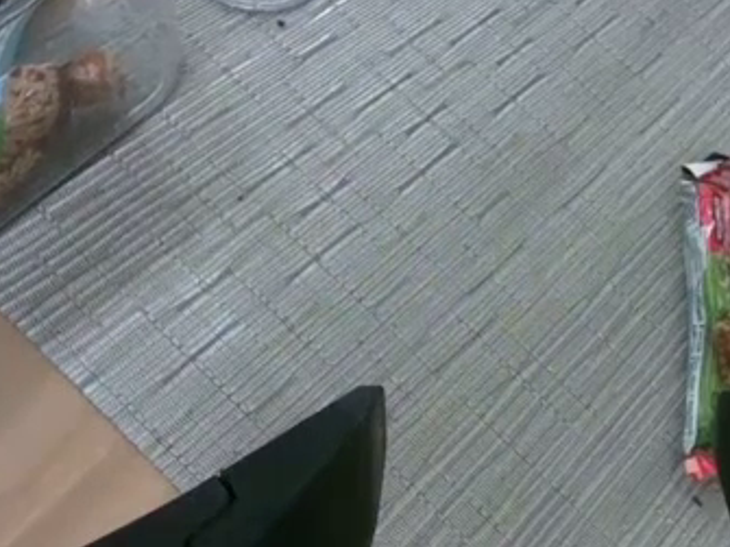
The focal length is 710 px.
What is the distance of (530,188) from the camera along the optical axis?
30.2 centimetres

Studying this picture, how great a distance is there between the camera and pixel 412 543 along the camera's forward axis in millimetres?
248

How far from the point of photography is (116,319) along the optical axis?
278mm

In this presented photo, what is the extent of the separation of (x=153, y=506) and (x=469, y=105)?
204mm

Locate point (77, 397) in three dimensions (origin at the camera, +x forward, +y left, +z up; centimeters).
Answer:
(26.7, 9.8, -4.4)

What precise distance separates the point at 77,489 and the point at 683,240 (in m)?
0.253

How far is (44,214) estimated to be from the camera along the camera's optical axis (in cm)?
29.2

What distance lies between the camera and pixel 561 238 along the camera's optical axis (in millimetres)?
293

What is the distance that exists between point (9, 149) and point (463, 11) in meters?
0.197

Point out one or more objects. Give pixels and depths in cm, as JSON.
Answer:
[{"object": "tan-green bar", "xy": [728, 321], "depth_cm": 26.1}]

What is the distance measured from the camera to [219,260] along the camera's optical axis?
11.29 inches

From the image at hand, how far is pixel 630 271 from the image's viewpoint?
288mm

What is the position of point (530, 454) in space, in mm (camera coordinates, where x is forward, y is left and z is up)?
(260, -63, -69)

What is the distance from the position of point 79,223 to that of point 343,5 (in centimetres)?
14.8

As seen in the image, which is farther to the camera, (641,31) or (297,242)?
(641,31)

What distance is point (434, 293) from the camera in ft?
0.929

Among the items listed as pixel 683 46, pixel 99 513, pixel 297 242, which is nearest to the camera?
pixel 99 513

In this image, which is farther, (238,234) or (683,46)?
(683,46)
